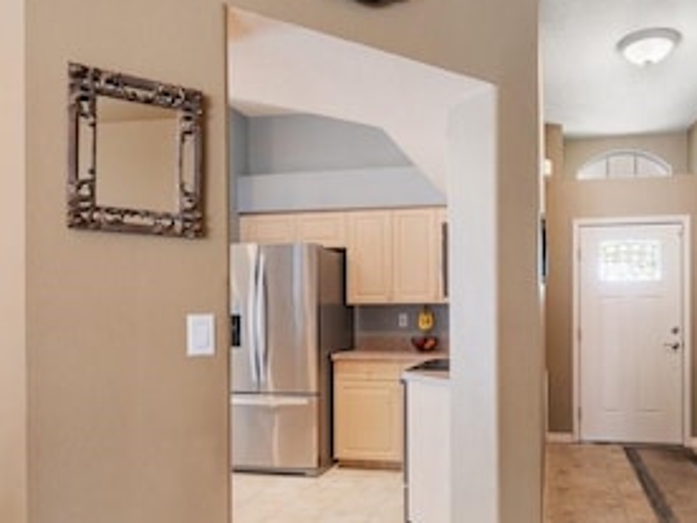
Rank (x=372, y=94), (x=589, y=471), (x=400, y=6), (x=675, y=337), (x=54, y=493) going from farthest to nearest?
(x=675, y=337), (x=589, y=471), (x=372, y=94), (x=400, y=6), (x=54, y=493)

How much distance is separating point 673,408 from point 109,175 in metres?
4.95

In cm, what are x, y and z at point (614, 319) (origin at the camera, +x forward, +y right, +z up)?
(503, 250, -54)

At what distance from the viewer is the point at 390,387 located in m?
4.55

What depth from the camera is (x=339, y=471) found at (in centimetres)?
457

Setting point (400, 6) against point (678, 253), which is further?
point (678, 253)

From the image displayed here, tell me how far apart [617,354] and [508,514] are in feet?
11.3

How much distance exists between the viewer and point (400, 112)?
2.66 metres

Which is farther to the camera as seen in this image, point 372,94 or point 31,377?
point 372,94

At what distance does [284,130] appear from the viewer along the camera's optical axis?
587cm

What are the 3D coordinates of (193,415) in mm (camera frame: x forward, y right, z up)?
(1683, -411, -439)

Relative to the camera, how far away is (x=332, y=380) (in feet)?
15.6

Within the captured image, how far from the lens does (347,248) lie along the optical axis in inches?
203

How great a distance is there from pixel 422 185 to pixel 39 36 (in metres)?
3.80

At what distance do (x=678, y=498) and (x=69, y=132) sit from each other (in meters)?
3.79

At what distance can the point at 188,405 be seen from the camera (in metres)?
1.68

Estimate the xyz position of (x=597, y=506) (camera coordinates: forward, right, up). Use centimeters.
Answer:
(331, 157, -154)

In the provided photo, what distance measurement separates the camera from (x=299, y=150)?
19.0 feet

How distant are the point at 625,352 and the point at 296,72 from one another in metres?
4.12

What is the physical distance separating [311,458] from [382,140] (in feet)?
9.47

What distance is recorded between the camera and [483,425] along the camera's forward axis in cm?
219

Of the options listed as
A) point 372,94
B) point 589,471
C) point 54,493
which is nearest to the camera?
point 54,493

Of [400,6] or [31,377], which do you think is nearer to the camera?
[31,377]
